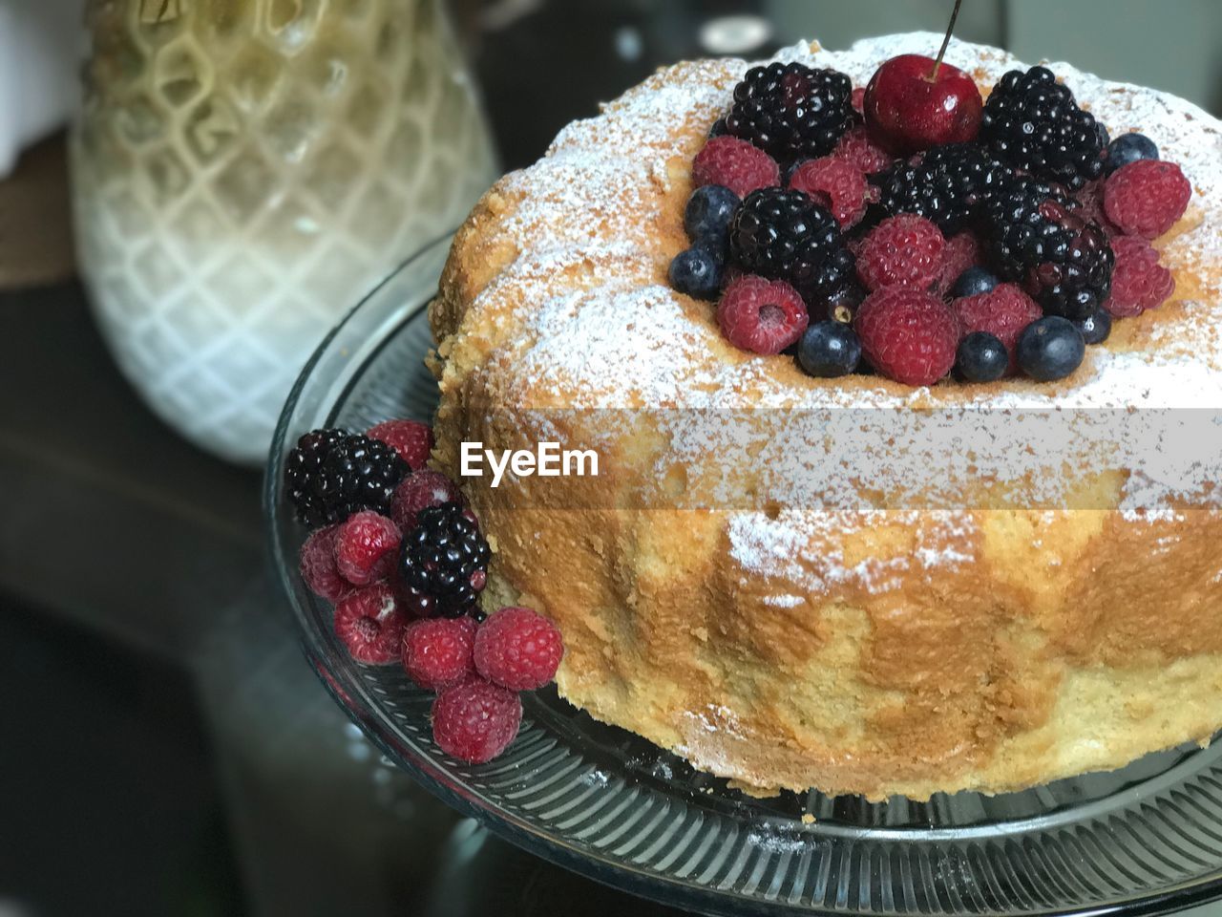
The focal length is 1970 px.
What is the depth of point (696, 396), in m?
0.37
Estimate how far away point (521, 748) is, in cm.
37.9
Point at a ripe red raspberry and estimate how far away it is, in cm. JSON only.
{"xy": [908, 334], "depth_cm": 35.8}
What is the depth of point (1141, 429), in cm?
35.5
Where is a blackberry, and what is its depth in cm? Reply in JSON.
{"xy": [942, 184], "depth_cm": 38.3}
